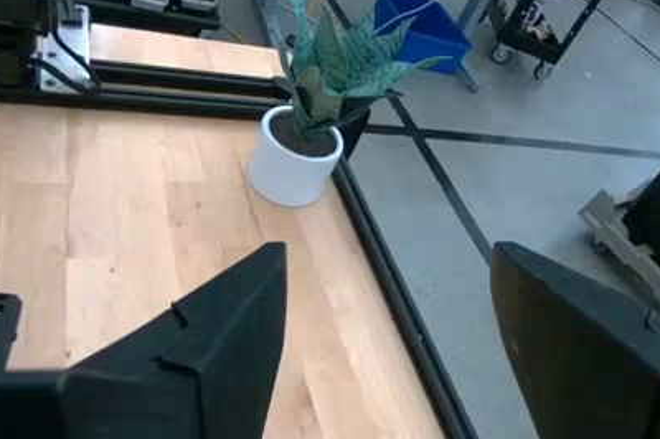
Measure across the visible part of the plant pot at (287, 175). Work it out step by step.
Real size ≈ 8.5 cm
Edges: (258, 143), (328, 176)
Size in the image = √((328 - 258)² + (176 - 143)²) = 77 px
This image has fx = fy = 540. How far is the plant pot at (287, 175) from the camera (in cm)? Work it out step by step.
Distance from the camera = focal length × real size / size in the image = 540 × 8.5 / 77 = 59.6 cm
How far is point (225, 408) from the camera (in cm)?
6.8
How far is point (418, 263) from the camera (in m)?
1.834
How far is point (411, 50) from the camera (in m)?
2.839
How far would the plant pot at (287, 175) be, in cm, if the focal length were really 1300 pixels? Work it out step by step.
Distance from the camera = focal length × real size / size in the image = 1300 × 8.5 / 77 = 143.5 cm
